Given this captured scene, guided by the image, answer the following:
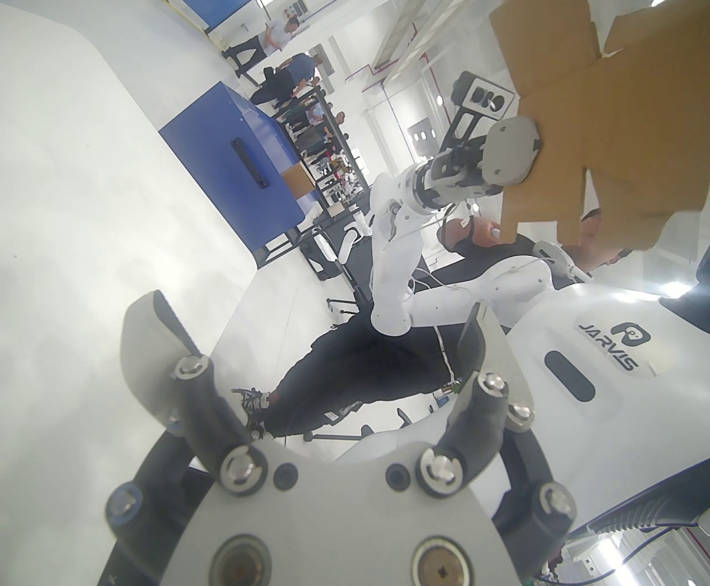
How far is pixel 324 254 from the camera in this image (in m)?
3.50

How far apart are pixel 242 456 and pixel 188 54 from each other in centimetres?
452.5

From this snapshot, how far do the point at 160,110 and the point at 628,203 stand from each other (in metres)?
2.69

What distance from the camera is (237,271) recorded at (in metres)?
0.59

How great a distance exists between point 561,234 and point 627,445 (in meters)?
0.22

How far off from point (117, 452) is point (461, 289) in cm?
60.5

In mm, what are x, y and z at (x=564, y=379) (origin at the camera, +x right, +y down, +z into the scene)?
(259, 103, 301)

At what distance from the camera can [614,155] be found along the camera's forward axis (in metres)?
0.17

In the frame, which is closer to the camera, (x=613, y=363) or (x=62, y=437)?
(x=62, y=437)

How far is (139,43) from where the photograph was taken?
2.02 metres

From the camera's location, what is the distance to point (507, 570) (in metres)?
0.04

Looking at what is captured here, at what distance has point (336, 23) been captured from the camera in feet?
14.83

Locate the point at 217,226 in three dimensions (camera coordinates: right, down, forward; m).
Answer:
(-0.293, -0.152, 0.604)

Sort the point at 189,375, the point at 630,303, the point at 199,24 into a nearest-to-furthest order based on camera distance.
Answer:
1. the point at 189,375
2. the point at 630,303
3. the point at 199,24

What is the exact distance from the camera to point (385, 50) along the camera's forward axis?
5.75 m

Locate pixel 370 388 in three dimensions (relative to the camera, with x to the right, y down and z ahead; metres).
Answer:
(0.089, 0.332, 0.917)

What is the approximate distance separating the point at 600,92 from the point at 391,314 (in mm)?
503

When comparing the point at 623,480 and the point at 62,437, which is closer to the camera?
the point at 62,437

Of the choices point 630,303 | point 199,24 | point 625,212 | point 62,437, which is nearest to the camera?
point 625,212

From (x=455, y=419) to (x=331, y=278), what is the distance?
13.451 feet

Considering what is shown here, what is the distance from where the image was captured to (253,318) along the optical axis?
5.911ft

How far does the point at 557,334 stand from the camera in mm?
326
